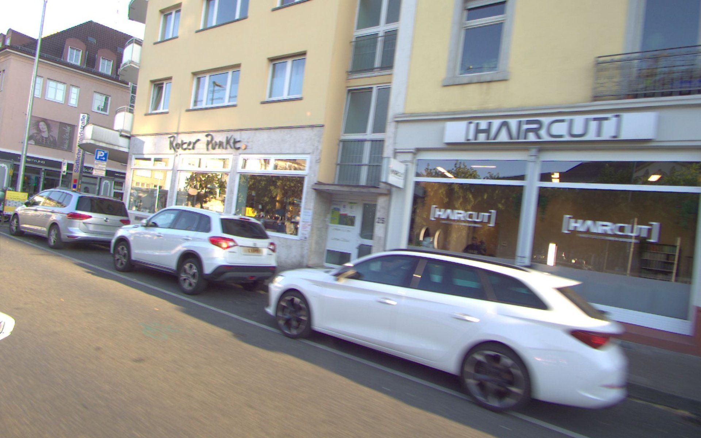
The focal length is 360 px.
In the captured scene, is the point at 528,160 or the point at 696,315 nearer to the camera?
the point at 696,315

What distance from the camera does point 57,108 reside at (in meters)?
28.6

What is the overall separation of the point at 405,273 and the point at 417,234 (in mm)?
7105

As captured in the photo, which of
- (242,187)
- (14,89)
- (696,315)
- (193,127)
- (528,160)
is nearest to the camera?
(696,315)

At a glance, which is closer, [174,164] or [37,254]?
[37,254]

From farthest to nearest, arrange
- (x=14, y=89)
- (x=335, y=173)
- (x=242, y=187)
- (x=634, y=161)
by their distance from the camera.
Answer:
(x=14, y=89) > (x=242, y=187) > (x=335, y=173) > (x=634, y=161)

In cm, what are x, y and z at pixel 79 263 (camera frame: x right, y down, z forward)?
(-625, 77, 826)

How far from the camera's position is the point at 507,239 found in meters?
12.9

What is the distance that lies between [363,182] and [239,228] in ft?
16.2

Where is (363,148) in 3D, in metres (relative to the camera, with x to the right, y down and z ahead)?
(0.34, -2.39, 11.11)

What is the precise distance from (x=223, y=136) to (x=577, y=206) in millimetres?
12499

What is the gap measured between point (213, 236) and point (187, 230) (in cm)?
70

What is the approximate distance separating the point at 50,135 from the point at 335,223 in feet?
96.9

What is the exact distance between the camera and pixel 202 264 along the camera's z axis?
6.71m

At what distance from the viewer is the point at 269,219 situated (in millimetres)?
16791

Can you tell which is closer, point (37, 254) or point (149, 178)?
point (37, 254)

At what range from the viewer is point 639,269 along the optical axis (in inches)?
428

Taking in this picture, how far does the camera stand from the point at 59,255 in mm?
8979

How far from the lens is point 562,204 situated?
39.5 feet

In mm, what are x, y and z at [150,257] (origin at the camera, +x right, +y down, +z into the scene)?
(-4175, 567, 7461)

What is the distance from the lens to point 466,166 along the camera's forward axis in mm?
10561

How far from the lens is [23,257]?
8005mm

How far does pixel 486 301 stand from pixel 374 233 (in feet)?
19.9
